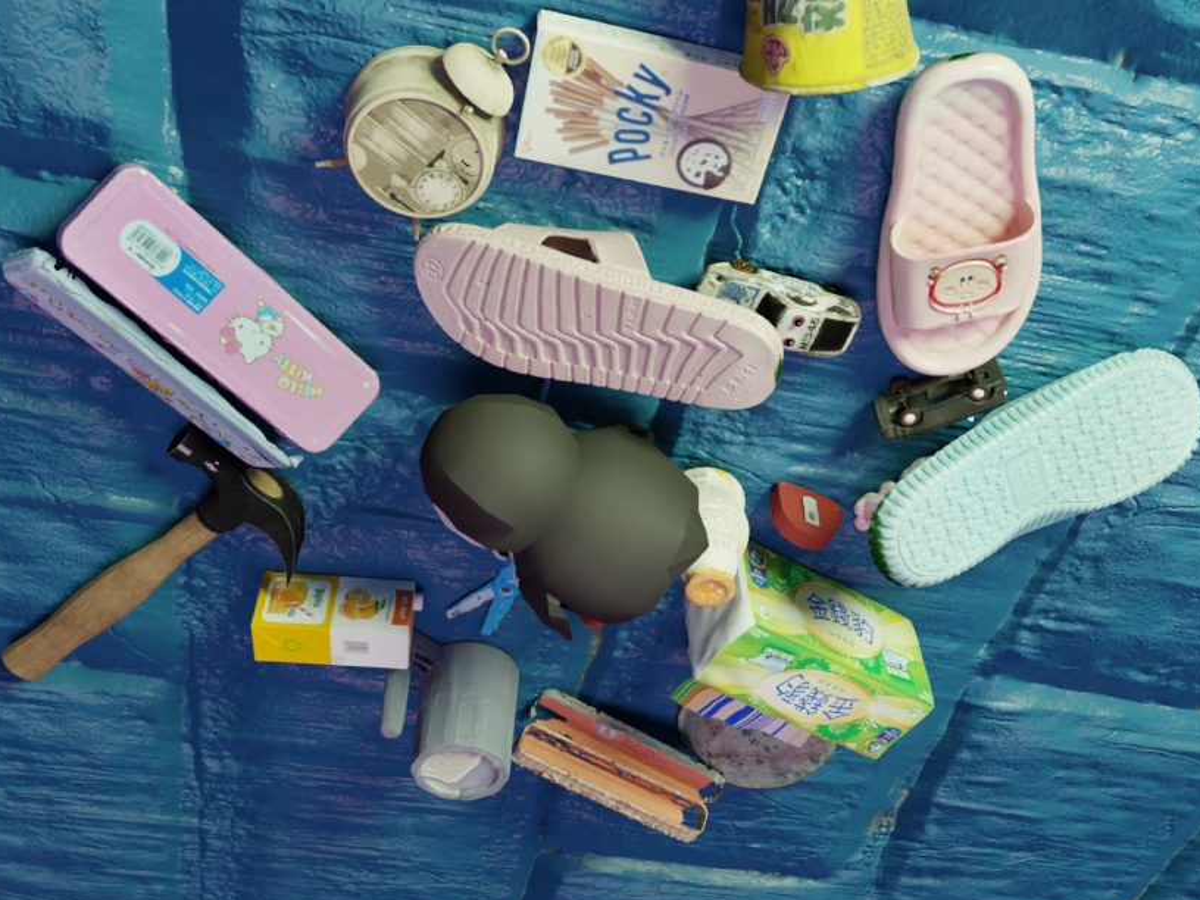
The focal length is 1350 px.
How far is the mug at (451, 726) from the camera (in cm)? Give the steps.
Opposite edges: (457, 641), (456, 800)
Physical size ~ 13.0 cm
Apparent size = sqrt((457 - 456)**2 + (800 - 641)**2) = 159 px
Depth = focal length * physical size / apparent size = 1350 * 13.0 / 159 = 110.4 cm
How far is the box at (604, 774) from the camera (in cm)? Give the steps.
Opposite edges: (524, 725), (708, 817)
Physical size ~ 17.9 cm
Apparent size = sqrt((708 - 524)**2 + (817 - 725)**2) = 206 px
Depth = focal length * physical size / apparent size = 1350 * 17.9 / 206 = 117.3 cm
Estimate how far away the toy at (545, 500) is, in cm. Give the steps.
Opposite edges: (457, 403), (655, 606)
Physical size ~ 19.0 cm
Apparent size = sqrt((655 - 457)**2 + (606 - 403)**2) = 284 px
Depth = focal length * physical size / apparent size = 1350 * 19.0 / 284 = 90.3 cm
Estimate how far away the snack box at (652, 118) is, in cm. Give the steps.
Opposite edges: (526, 83), (778, 134)
Physical size ~ 15.1 cm
Apparent size = sqrt((778 - 526)**2 + (134 - 83)**2) = 257 px
Depth = focal length * physical size / apparent size = 1350 * 15.1 / 257 = 79.3 cm
